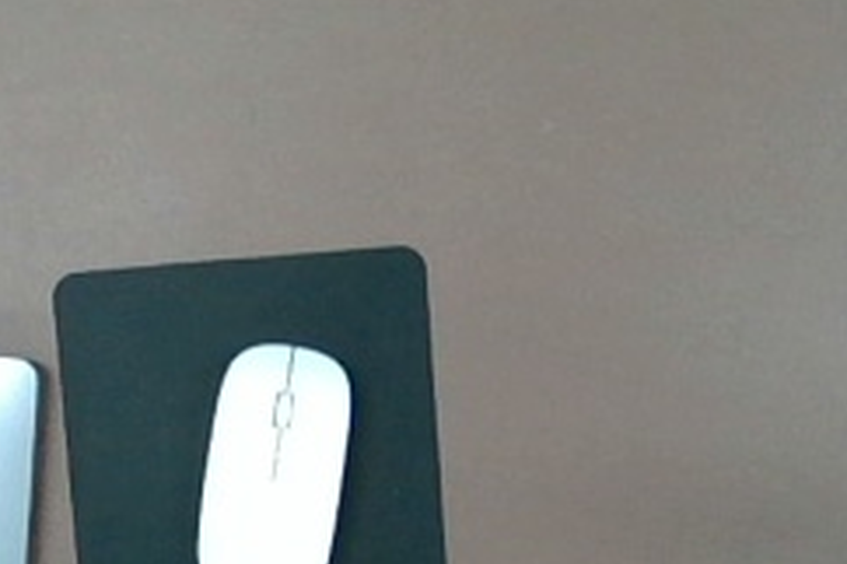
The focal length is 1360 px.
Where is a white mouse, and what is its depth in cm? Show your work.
Position in the image: (288, 394)
Endpoints: (206, 465), (341, 484)
Apparent size = √((341 - 206)² + (484 - 465)²) = 136 px
Actual size ≈ 5.9 cm
Distance from the camera = focal length × actual size / apparent size = 1360 × 5.9 / 136 = 59.0 cm
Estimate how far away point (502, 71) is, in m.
0.586
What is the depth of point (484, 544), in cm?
60.4
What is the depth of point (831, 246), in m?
0.591
